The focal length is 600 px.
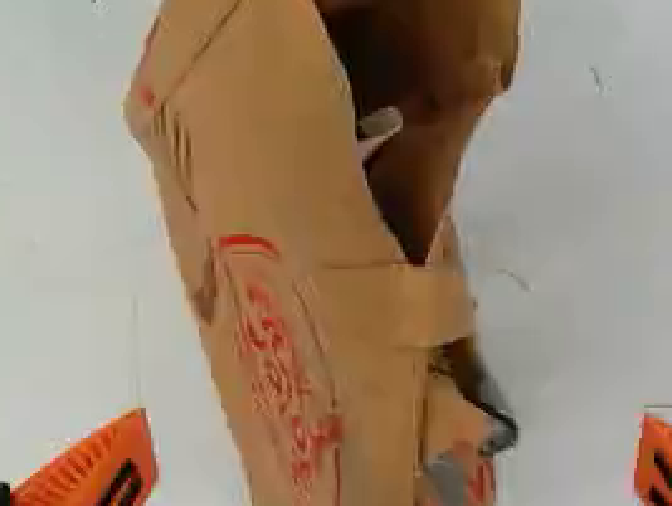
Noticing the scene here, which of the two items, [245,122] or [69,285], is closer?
[245,122]

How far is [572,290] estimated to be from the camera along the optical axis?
44.5 centimetres

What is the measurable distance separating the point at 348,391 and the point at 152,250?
1.093ft

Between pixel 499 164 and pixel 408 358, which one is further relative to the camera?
pixel 499 164

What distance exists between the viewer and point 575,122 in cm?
43.2

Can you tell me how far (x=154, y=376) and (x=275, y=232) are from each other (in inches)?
12.75

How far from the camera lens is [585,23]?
0.425 meters

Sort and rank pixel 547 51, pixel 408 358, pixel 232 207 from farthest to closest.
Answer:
pixel 547 51 > pixel 232 207 > pixel 408 358

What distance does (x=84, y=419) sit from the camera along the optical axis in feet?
1.633

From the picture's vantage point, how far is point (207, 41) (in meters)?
0.191

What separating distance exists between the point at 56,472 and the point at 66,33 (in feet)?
1.315

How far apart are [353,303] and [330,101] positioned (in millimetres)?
52

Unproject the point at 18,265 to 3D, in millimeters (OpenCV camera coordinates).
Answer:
(-243, 11, 489)

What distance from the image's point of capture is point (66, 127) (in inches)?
18.63

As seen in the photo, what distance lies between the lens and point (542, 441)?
46.0cm

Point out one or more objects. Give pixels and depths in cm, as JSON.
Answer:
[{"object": "brown paper bag", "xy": [300, 177], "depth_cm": 16.8}]

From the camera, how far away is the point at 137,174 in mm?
471

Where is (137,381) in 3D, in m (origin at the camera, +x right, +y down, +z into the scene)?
(-0.157, 0.104, 0.489)
